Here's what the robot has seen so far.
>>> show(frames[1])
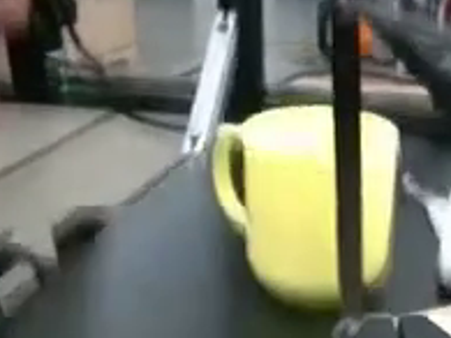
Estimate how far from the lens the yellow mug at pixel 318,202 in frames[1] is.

38.4 cm

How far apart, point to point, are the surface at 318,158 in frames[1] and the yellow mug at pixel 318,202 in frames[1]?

2.3 cm

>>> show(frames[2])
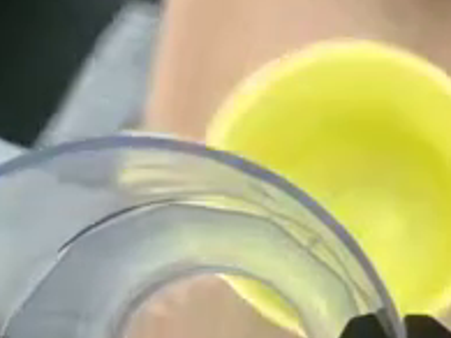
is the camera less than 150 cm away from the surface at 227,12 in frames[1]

yes

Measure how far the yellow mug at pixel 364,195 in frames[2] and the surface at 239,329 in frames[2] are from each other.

7.4 cm

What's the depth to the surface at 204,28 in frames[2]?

33.2 cm

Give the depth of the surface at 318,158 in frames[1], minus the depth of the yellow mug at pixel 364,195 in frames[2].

9.8 cm

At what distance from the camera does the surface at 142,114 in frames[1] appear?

80.1 cm

